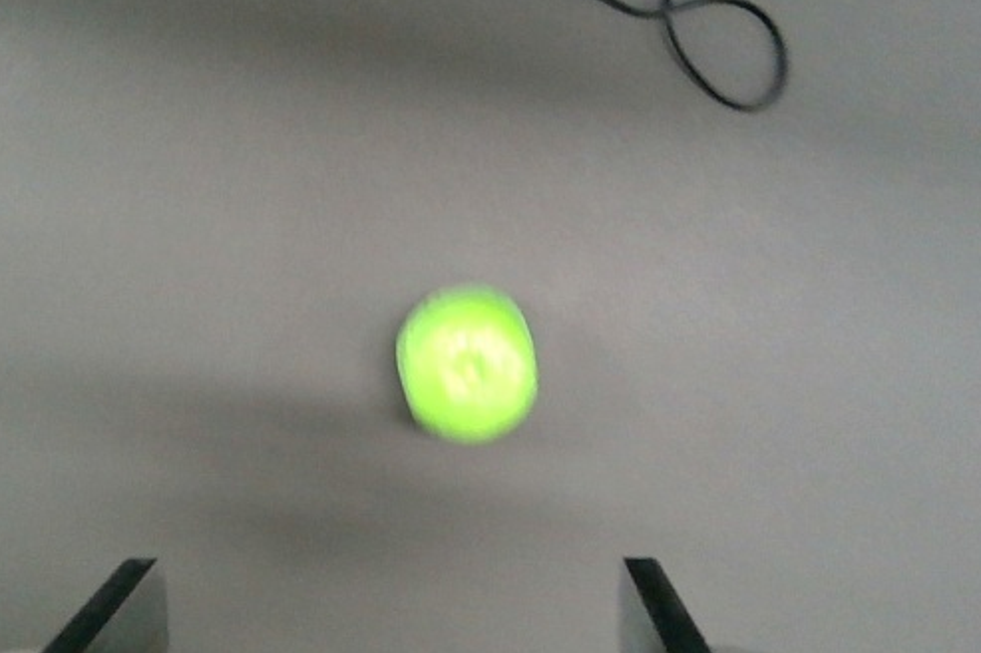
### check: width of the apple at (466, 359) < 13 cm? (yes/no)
yes

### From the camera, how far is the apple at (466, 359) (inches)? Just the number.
13.5

